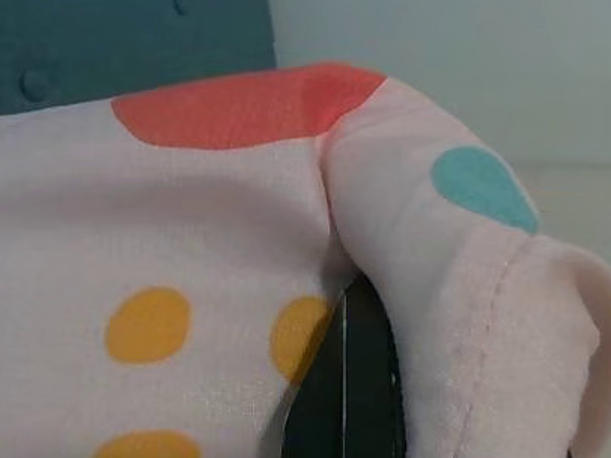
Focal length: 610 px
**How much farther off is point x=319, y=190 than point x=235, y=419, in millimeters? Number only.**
22

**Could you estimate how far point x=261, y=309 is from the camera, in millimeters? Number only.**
100

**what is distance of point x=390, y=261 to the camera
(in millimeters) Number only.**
87

